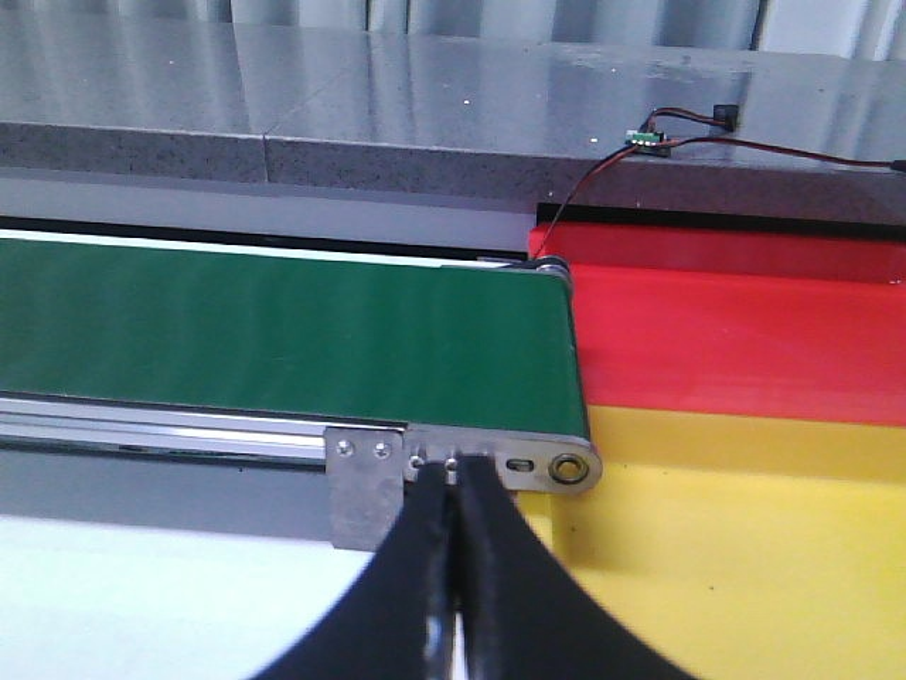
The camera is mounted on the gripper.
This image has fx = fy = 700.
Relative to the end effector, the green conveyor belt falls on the left.
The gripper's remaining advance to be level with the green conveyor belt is 222 mm.
